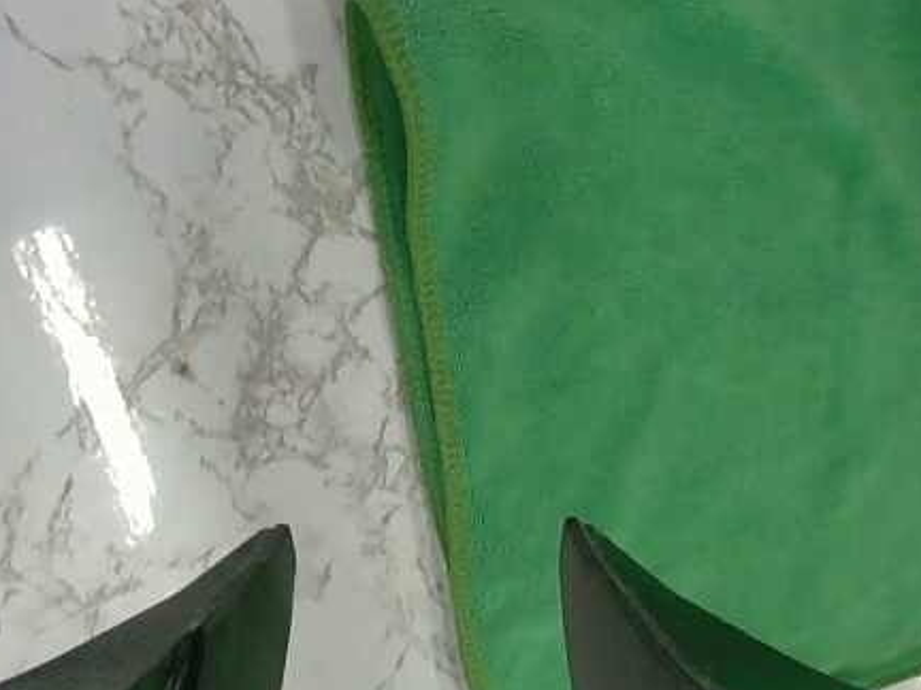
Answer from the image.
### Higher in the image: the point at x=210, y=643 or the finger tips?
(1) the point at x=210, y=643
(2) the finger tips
(2) the finger tips

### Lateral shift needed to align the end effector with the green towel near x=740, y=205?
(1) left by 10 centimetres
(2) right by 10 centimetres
(2) right by 10 centimetres

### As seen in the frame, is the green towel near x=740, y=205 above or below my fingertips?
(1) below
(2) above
(2) above

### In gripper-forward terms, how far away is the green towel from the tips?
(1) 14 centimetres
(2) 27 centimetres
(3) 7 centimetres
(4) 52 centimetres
(1) 14 centimetres

